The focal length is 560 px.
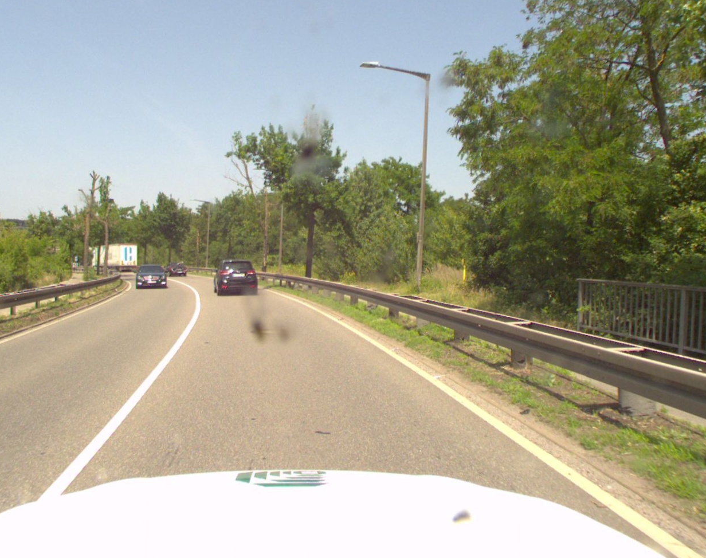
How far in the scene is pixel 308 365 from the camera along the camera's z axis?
797 centimetres

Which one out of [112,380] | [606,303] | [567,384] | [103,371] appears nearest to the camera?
[567,384]

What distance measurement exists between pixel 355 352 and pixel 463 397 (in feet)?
9.99

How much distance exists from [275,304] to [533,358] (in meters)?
13.0

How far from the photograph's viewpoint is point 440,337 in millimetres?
9670

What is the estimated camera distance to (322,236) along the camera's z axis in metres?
37.5

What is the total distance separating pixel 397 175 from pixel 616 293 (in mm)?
44026

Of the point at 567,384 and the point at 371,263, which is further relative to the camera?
the point at 371,263

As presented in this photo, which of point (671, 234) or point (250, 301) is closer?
point (671, 234)

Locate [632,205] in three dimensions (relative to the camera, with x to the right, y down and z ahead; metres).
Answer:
(5.49, -1.47, 12.14)

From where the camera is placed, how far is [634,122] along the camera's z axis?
1345cm

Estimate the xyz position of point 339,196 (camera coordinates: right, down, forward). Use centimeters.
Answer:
(-81, -377, 2587)

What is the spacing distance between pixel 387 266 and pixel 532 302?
18342mm

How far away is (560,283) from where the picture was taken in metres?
13.9

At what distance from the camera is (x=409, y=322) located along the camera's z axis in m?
12.0

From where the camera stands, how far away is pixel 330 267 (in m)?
39.3

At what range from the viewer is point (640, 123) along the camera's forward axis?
13.4 metres

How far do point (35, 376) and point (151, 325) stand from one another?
18.8 feet

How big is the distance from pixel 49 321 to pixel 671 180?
14.2m

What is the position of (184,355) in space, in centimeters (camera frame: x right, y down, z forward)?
(-278, 122, 874)

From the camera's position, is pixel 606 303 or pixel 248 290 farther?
pixel 248 290

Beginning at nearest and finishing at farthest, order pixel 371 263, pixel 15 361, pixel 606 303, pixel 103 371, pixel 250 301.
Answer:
1. pixel 103 371
2. pixel 15 361
3. pixel 606 303
4. pixel 250 301
5. pixel 371 263

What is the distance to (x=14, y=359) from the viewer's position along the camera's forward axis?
829 centimetres
